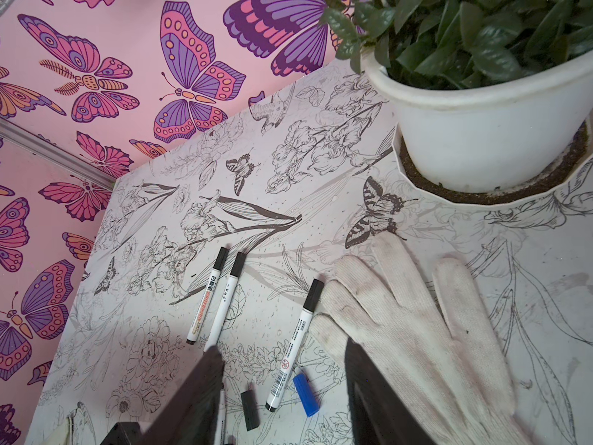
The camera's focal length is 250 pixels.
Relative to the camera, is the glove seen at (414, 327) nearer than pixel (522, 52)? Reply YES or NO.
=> NO.
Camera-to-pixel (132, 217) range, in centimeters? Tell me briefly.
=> The camera's distance to pixel (132, 217) comes out to 60.2 cm.
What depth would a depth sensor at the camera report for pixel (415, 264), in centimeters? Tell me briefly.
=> By my estimate, pixel (415, 264) is 26.0 cm from the camera.
